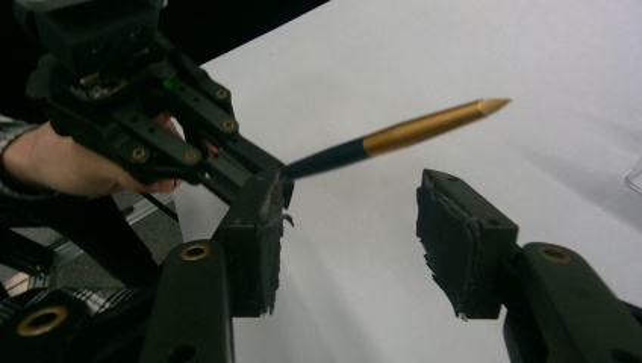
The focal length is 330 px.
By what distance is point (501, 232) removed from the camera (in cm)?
7.0

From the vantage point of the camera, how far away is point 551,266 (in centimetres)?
6.3

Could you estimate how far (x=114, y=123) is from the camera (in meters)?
0.16

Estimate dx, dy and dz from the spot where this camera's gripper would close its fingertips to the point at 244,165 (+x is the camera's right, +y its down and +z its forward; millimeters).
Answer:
(-49, -15, 60)

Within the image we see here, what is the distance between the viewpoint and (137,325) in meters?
0.06

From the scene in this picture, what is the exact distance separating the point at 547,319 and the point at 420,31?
40.3 cm

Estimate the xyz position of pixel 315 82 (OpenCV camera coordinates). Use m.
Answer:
(-0.005, -0.115, 0.384)

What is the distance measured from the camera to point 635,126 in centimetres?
24.2

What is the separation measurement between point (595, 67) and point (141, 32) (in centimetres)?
35.5

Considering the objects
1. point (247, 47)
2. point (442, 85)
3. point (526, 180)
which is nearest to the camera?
point (526, 180)

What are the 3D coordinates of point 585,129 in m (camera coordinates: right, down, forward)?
(0.204, -0.040, 0.252)

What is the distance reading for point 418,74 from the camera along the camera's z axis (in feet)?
1.13

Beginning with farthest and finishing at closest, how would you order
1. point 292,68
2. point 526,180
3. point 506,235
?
point 292,68 > point 526,180 > point 506,235

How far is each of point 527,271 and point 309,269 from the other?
190 millimetres

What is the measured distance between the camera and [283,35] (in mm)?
474

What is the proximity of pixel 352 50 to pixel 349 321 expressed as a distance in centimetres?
31.8

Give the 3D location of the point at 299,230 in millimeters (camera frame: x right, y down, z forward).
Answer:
(-17, 40, 266)

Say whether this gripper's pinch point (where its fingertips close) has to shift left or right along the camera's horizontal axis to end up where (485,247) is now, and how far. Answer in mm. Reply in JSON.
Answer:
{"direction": "right", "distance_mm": 27}

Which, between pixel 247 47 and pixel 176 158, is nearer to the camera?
pixel 176 158

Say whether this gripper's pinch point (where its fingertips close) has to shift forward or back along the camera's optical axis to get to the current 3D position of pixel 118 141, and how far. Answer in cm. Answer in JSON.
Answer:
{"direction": "forward", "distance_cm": 4.4}

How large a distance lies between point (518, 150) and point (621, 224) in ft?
0.26

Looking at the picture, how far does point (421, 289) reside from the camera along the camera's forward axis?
21.2cm

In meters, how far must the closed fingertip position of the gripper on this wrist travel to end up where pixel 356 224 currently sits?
0.15

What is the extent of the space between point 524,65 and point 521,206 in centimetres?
16.2

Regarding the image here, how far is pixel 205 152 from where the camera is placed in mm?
198

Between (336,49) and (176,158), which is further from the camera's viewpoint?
(336,49)
